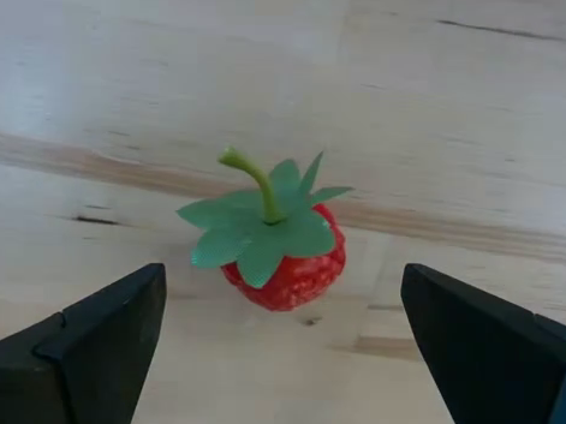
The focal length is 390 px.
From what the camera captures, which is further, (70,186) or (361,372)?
(361,372)

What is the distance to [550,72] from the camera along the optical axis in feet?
0.367

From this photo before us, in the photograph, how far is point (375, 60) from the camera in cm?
10.6

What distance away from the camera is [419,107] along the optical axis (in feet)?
0.364

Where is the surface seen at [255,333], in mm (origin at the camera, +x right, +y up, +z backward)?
(-9, -40, -129)

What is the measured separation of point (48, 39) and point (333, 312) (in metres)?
0.114

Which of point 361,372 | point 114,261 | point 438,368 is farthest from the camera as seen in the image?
point 361,372

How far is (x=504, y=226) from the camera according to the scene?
12.5 cm

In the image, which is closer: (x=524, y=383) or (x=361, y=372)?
(x=524, y=383)

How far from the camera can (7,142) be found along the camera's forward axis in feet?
0.334

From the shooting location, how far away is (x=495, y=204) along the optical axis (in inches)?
4.83

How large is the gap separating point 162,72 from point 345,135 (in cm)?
5.2

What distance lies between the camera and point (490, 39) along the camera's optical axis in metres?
0.107

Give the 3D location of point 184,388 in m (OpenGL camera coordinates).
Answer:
(-0.035, -0.062, -0.133)

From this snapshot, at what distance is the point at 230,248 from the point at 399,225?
0.058 metres

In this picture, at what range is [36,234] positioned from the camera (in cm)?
11.1

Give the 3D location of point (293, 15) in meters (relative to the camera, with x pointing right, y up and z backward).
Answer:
(0.003, 0.051, -0.100)

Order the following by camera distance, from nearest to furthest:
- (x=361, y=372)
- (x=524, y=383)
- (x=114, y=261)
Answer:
1. (x=524, y=383)
2. (x=114, y=261)
3. (x=361, y=372)

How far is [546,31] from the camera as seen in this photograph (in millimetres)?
108

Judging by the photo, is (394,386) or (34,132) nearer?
(34,132)

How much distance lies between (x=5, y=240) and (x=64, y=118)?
4.2 centimetres

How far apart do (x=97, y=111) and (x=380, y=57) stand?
7.7 centimetres

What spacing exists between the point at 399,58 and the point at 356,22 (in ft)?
0.050
